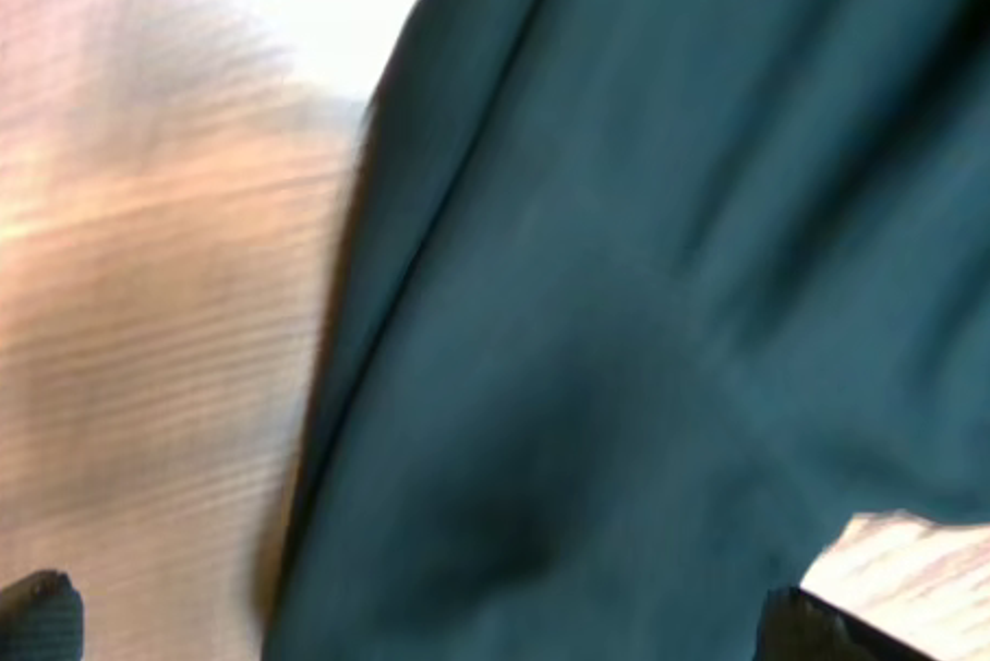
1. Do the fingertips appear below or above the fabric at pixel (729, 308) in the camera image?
In the camera image, the fingertips are below the fabric at pixel (729, 308).
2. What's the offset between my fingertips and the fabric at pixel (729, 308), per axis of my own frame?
Looks like 8.0cm to the right, 0.3cm up and 10.1cm forward.
